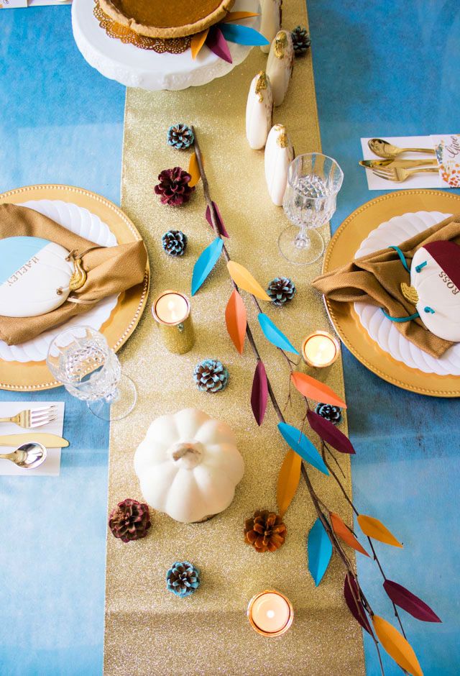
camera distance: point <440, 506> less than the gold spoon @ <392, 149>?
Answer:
yes
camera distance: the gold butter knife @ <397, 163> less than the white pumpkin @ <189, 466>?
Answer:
no
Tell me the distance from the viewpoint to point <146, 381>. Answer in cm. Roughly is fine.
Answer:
119cm or so.
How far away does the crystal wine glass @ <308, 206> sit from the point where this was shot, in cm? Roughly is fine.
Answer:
Roughly 118cm from the viewpoint.
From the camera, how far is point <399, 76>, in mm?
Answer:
I'd estimate 1455mm.
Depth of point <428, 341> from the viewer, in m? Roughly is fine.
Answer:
Approximately 1.17m.
